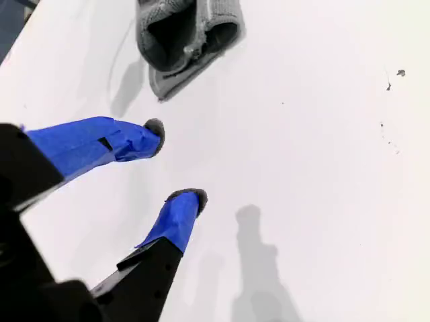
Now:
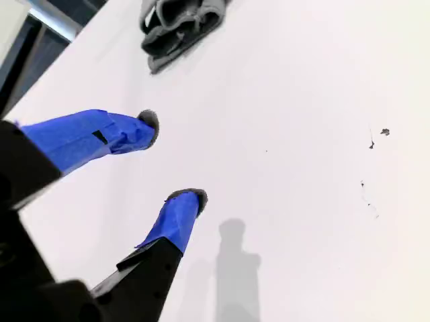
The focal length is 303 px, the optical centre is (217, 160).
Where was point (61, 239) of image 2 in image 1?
[102, 217]
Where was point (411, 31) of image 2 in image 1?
out of view
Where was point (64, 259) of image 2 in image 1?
[109, 235]
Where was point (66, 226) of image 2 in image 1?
[105, 205]
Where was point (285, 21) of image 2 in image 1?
out of view
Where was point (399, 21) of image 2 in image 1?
out of view
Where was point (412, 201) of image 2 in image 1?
out of view
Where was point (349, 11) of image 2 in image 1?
out of view
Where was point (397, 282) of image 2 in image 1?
out of view
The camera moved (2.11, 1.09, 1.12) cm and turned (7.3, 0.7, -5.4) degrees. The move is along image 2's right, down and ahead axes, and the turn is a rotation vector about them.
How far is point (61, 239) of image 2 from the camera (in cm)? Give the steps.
Match in image 1: (102, 217)
Lens distortion: small
Without the rotation = (102, 217) rotated by (-7.3, -0.7, 5.4) degrees = (87, 247)
Parallax in x = 87 - 61 = 26 px
Pixels from centre = 87 - 217 = -130 px
Depth = (focal length * move right - pixels from centre * move ahead) / parallax = (303 * 2.11 - (-130) * 1.12) / 26 = (639.33 - (-145.6)) / 26 = 784.93 / 26 = 30.2 cm
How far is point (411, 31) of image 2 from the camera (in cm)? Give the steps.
Match in image 1: out of view, so can't triangulate
Depth: about 15.2 cm
